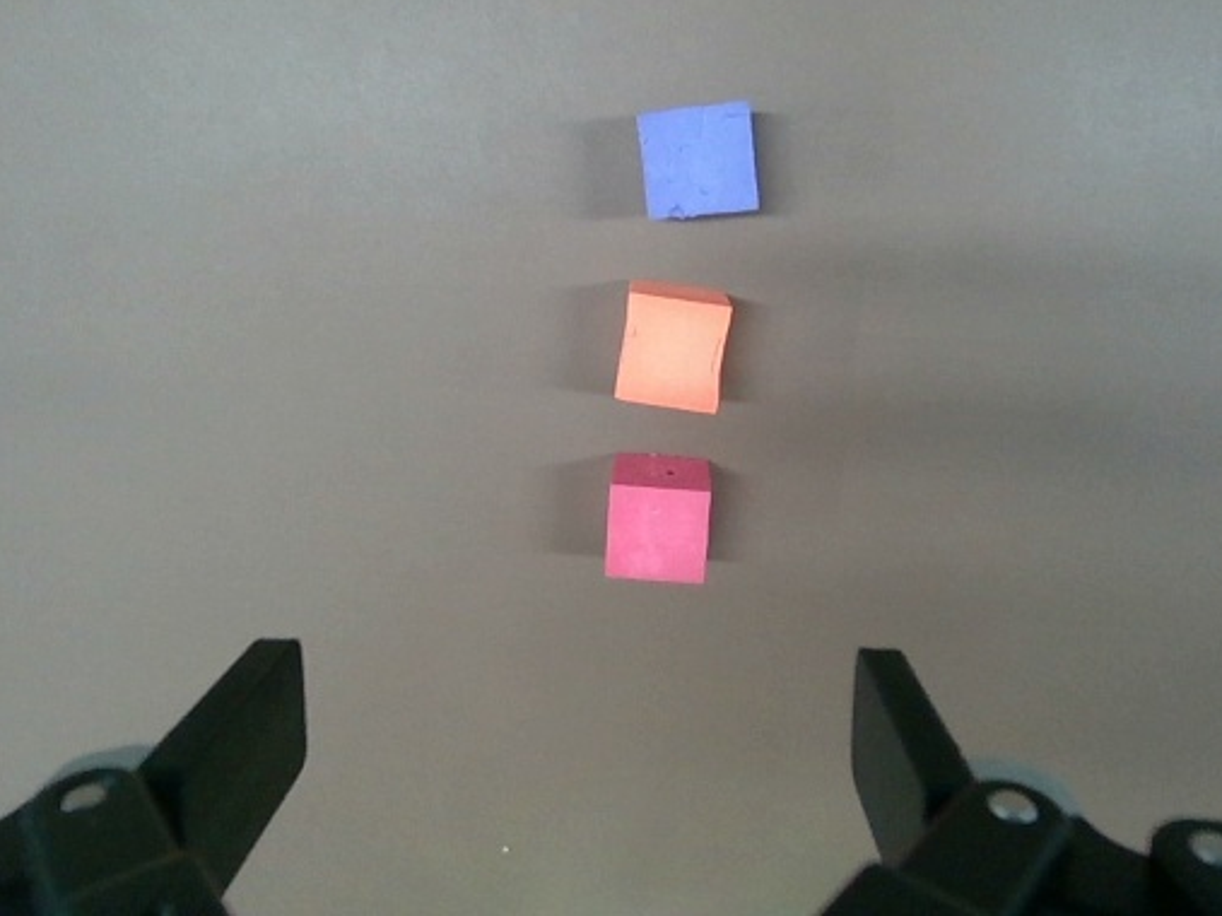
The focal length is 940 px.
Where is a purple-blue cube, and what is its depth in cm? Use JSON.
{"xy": [697, 160], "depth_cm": 51.2}
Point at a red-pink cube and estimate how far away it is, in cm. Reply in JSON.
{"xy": [659, 519], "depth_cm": 55.4}
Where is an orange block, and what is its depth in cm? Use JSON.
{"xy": [676, 348], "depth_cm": 53.5}
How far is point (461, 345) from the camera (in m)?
0.595
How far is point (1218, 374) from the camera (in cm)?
58.6
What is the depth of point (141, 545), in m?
0.627
